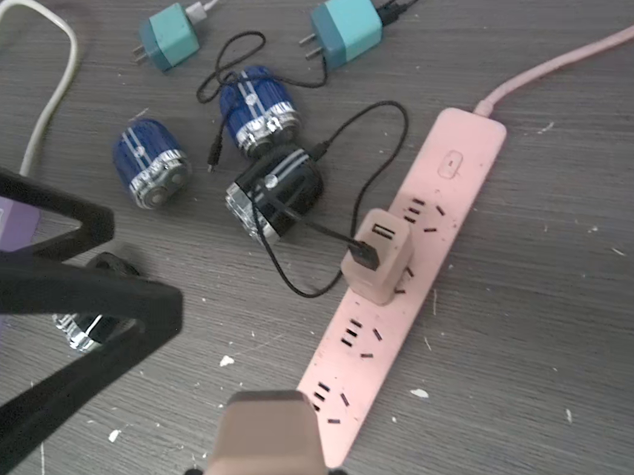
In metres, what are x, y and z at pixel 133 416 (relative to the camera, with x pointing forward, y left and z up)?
(0.300, 0.144, -0.130)

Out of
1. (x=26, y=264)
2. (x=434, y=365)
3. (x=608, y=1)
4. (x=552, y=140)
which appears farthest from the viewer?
(x=608, y=1)

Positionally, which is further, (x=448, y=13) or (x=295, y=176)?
(x=448, y=13)

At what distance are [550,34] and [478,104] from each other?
79 millimetres

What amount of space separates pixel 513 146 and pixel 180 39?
0.963 ft

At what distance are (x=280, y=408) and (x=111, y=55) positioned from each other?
17.53 inches

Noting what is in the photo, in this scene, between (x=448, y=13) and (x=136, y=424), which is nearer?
(x=136, y=424)

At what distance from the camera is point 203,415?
288 millimetres

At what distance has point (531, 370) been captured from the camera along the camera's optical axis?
9.96 inches

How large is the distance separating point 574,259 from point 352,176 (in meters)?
0.154

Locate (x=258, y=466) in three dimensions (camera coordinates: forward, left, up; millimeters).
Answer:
(79, 12, -43)

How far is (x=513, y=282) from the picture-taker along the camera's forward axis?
26.9 centimetres

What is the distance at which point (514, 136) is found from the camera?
29.8 cm

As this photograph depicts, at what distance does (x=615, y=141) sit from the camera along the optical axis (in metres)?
0.283

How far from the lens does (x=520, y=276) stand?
0.884ft

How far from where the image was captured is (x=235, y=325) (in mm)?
304

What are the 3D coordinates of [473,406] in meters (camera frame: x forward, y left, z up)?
(0.253, -0.094, -0.097)

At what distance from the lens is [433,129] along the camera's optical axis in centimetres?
28.6

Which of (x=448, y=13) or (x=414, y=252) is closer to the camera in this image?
(x=414, y=252)

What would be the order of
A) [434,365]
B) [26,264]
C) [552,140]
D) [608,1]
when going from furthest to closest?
[608,1], [552,140], [434,365], [26,264]

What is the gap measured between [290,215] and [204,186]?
0.340 feet

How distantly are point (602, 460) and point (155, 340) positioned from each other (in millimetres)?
250

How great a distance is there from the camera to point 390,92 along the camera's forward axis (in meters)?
0.334
